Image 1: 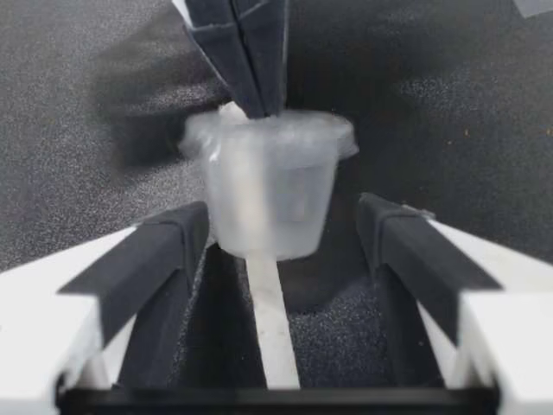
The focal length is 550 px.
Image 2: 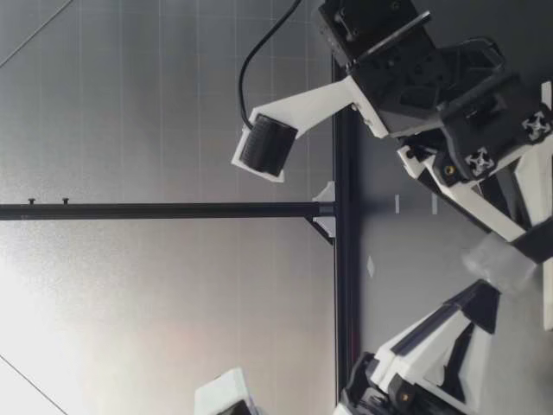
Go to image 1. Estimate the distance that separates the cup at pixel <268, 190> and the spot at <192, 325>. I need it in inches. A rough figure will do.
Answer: 2 inches
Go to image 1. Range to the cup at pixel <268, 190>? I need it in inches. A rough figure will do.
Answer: 6 inches
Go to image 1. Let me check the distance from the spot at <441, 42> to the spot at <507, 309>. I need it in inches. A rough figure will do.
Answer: 5 inches
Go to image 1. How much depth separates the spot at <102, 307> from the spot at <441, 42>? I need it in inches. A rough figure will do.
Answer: 4 inches
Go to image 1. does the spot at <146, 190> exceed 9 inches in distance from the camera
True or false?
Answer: false
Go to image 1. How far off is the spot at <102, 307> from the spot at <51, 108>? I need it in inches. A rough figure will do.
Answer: 6 inches
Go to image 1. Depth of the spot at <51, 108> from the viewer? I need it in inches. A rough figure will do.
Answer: 8 inches
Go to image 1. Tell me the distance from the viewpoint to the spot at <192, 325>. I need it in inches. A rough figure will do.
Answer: 6 inches
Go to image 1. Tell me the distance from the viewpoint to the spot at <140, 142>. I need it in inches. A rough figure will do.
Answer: 7 inches
